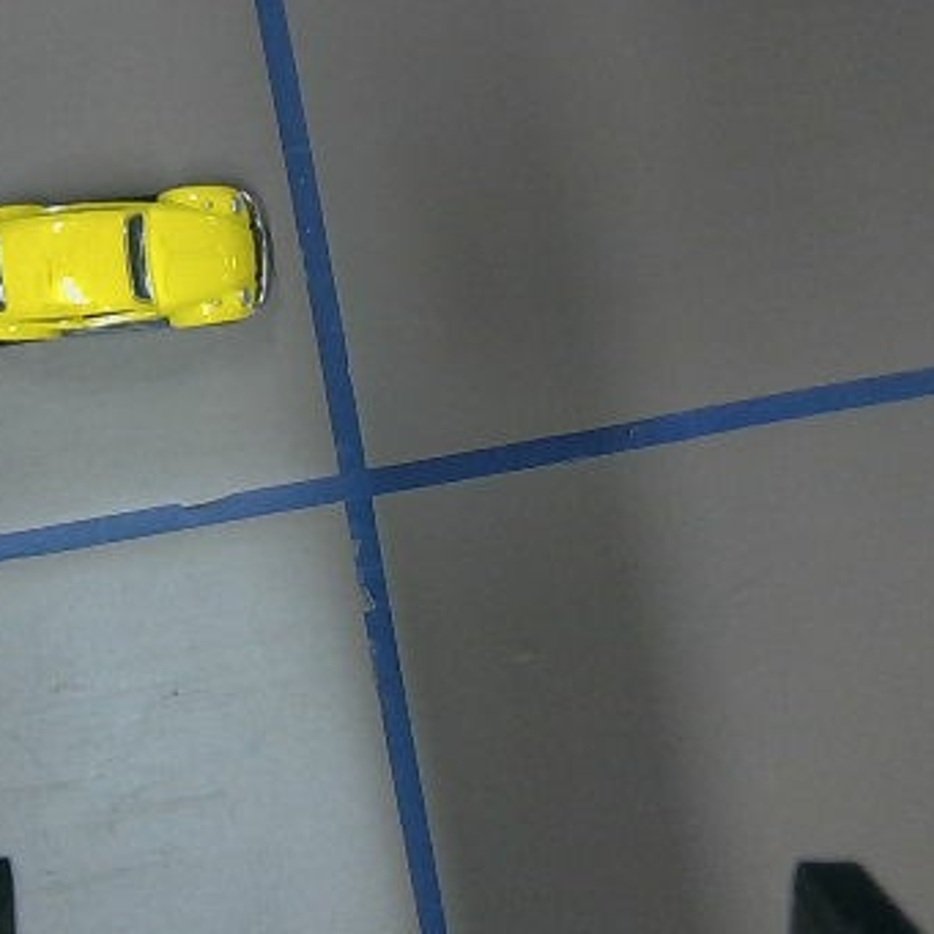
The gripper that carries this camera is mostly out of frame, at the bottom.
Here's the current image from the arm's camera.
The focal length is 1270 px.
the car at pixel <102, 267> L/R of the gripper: left
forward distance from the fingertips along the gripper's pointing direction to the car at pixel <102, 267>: 27.1 cm
